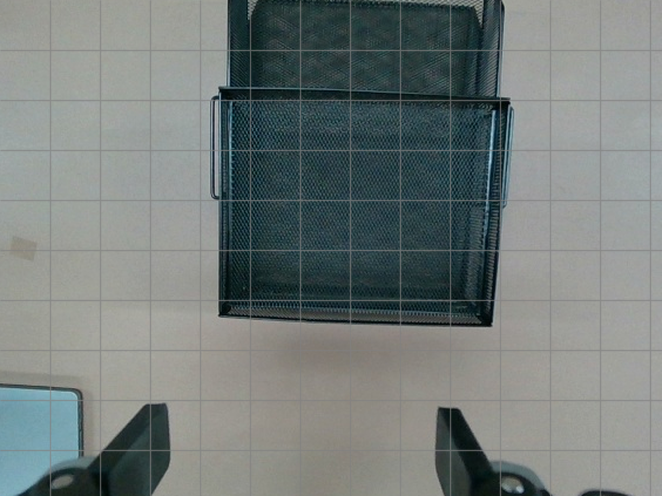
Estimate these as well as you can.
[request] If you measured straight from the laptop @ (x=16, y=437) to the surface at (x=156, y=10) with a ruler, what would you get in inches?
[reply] Around 22.0 in, point to point.
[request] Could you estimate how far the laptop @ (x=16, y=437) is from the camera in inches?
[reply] I'd say 22.8 in.
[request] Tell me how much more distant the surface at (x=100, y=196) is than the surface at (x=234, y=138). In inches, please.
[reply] 5.4 in farther.
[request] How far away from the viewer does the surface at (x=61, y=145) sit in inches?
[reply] I'd say 21.4 in.
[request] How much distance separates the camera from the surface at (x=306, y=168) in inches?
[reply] The depth is 21.3 in.
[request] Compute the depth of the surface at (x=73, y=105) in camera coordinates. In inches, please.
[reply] About 21.2 in.
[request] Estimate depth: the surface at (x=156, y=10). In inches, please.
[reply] Its depth is about 20.6 in.
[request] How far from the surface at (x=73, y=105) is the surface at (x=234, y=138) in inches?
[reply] I'd say 10.2 in.
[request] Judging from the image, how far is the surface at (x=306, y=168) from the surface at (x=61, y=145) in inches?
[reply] Looks like 11.6 in.
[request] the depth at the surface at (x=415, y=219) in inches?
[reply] About 21.4 in.
